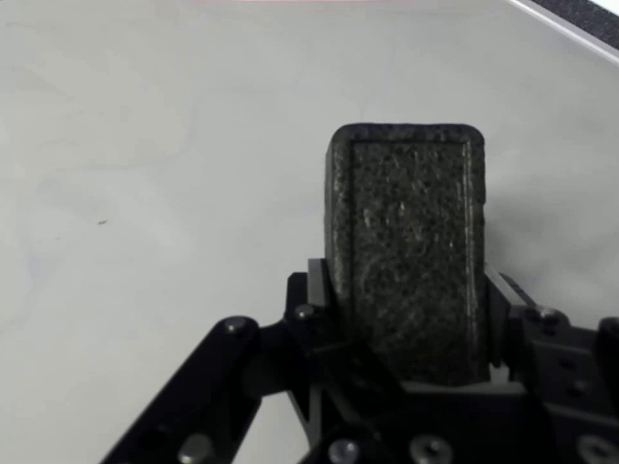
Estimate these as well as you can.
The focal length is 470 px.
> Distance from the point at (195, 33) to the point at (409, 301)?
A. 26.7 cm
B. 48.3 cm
A
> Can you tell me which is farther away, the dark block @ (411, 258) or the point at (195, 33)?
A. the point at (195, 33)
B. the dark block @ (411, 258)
A
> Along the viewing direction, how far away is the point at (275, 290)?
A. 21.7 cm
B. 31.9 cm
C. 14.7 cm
A
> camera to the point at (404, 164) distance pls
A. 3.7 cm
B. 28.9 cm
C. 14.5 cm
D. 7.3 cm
C
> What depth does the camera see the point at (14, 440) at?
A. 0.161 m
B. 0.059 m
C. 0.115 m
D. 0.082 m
A
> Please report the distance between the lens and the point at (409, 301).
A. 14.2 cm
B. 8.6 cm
A
